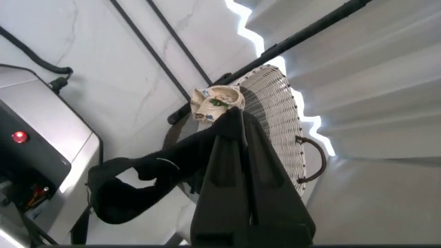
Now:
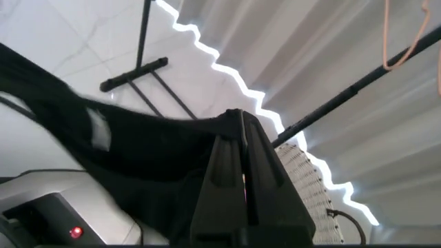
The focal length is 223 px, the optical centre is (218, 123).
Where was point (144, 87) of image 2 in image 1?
out of view
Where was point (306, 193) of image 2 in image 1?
[279, 119]
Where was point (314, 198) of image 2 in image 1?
[286, 124]
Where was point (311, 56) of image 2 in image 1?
out of view
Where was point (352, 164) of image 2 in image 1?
[327, 98]
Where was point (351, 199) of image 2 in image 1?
[317, 132]
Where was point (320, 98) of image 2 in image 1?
[312, 22]
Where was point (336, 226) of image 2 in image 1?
[301, 153]
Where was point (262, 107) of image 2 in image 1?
[246, 26]
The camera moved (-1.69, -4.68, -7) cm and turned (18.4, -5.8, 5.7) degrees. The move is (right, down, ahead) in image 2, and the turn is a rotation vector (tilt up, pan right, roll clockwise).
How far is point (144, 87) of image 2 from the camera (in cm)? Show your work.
In image 1: out of view, so can't triangulate
Estimated depth ≈ 116.2 cm
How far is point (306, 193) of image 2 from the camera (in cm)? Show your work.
In image 1: (279, 119)
Lens distortion: small
With the camera's turn undone = (279, 119) rotated by (-18.4, 5.8, -5.7) degrees = (310, 186)
Shift in y = 186 - 193 = -7 px, too small to triangulate
Estimated depth ≈ 79.4 cm
